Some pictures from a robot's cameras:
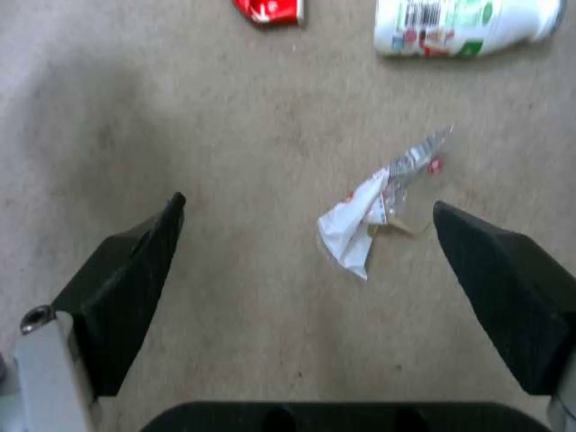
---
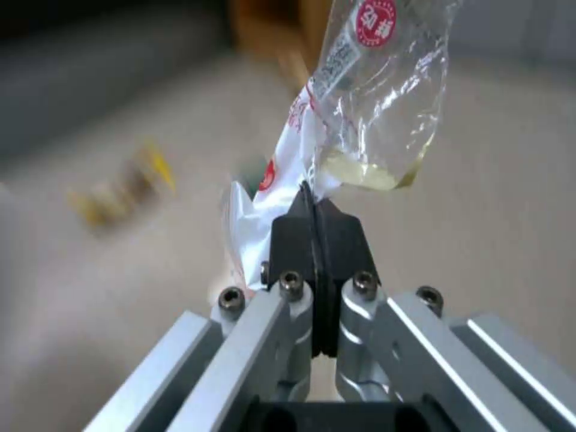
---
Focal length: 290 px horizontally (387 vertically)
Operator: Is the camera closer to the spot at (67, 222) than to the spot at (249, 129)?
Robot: yep
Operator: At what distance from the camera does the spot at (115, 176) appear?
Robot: 27.5 inches
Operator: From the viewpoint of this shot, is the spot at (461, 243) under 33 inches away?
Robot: yep
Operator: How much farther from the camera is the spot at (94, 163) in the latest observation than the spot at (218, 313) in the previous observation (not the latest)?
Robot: 19.8 inches
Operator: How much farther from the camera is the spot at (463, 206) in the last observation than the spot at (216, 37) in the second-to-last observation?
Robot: 9.2 inches
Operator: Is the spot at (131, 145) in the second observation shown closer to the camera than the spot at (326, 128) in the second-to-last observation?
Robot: nope
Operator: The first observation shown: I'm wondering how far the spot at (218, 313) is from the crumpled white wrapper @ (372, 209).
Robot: 5.5 inches
